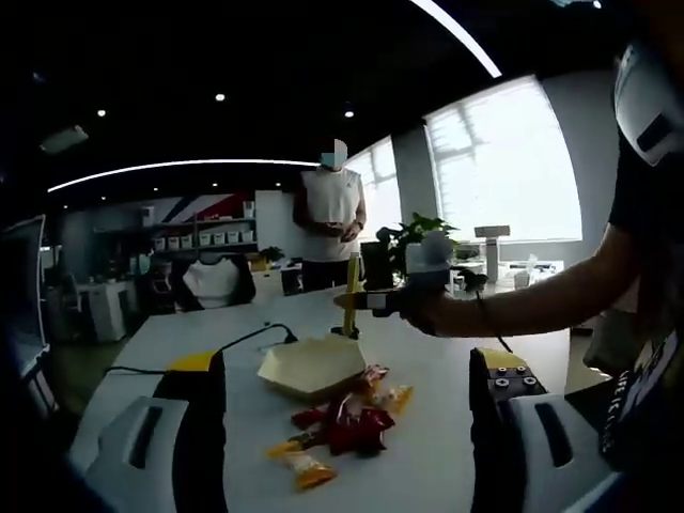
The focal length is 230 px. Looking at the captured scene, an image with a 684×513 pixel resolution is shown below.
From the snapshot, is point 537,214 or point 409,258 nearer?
point 409,258

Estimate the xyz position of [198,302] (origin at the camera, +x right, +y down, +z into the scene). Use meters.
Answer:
(-0.749, 0.247, 0.917)

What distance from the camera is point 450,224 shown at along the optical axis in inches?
97.92

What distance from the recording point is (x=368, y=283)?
115.8 cm

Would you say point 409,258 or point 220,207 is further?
point 220,207

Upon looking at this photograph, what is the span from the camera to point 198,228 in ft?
13.386

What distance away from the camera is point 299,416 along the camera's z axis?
25.1 centimetres

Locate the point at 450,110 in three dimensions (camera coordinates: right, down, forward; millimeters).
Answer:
(1268, -1779, 2175)

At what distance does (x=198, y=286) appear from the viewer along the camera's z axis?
95.0cm

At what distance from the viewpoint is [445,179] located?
8.079 ft

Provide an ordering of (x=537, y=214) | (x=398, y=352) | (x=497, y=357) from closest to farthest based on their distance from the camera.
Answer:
(x=497, y=357), (x=398, y=352), (x=537, y=214)

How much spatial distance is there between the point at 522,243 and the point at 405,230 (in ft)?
5.536

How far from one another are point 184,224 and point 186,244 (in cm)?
45.6

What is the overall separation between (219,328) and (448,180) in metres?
2.683

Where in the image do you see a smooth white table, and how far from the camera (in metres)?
(426, 363), 0.386 metres

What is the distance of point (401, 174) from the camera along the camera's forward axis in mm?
2977

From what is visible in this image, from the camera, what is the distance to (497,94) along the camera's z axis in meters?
1.588

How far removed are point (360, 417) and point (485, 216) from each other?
96.42 inches
